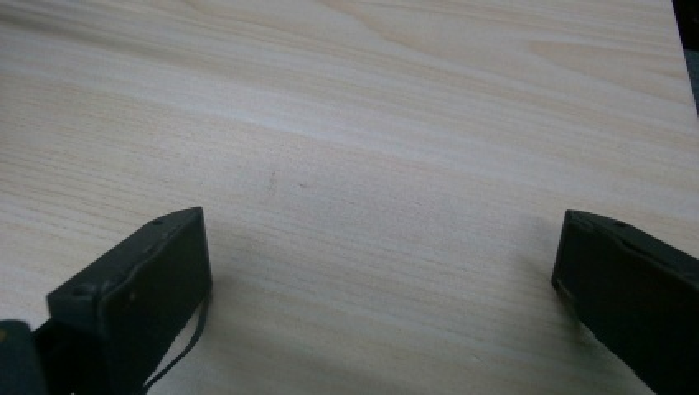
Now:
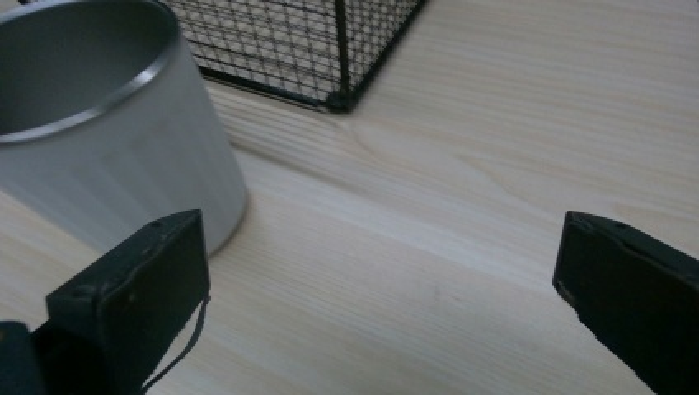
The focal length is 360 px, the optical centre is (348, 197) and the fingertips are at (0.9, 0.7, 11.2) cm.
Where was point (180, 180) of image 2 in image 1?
out of view
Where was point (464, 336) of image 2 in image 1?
[311, 236]
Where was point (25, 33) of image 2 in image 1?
out of view
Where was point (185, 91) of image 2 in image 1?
out of view
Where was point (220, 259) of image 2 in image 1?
out of view
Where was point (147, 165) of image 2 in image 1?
out of view
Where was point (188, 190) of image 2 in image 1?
out of view
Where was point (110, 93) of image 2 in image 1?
out of view
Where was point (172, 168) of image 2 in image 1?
out of view
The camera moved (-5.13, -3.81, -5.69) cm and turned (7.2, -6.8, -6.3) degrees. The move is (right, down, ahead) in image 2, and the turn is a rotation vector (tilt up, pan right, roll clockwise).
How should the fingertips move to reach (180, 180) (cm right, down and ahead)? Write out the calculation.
In image 1: out of view, so can't triangulate
Depth by eye ≈ 14.4 cm
Right of the camera = (x - centre x) * depth / focal length = (180 - 348) * 14.4 / 360 = -6.7 cm
Down from the camera = (y - centre y) * depth / focal length = (180 - 197) * 14.4 / 360 = -0.7 cm
Offset = (right, down, depth) - fingertips = (-6.7, -0.7, 14.4) - (0.9, 0.7, 11.2) = (-7.6, -1.4, 3.2) cm
Would closing now pinch that exact spot? no
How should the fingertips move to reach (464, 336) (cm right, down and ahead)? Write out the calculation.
In image 1: (311, 236)
Lens distortion: small
Without the rotation = (311, 236) rotated by (-7.2, 6.8, 6.3) degrees = (347, 280)
Parallax in x = 347 - 464 = -117 px
Pixels from centre = 347 - 348 = -1 px
Depth = (focal length * move right - pixels from centre * move ahead) / parallax = (360 * (-5.13) - (-1) * (-5.69)) / (-117) = (-1846.8 - 5.69) / (-117) = -1852.49 / (-117) = 15.8 cm
Right of the camera = (x - centre x) * depth / focal length = (464 - 348) * 15.8 / 360 = 5.1 cm
Down from the camera = (y - centre y) * depth / focal length = (336 - 197) * 15.8 / 360 = 6.1 cm
Offset = (right, down, depth) - fingertips = (5.1, 6.1, 15.8) - (0.9, 0.7, 11.2) = (4.2, 5.4, 4.6) cm
Would closing now pinch that exact spot? no
